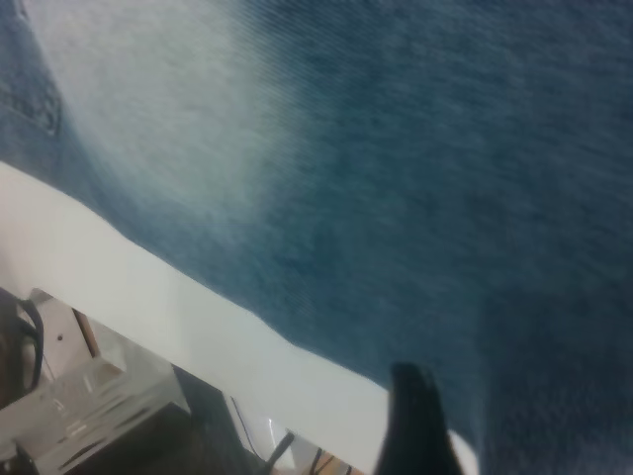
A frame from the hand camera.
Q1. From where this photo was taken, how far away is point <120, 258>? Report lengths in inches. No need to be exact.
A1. About 11 inches.

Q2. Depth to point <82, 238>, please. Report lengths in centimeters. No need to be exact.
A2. The depth is 29 centimeters.

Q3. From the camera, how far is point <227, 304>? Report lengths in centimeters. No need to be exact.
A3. Roughly 22 centimeters from the viewpoint.

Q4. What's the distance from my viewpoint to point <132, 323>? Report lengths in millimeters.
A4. Close to 295 millimeters.

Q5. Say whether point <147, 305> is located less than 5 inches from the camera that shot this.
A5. no

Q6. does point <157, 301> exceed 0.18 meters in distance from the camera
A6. yes

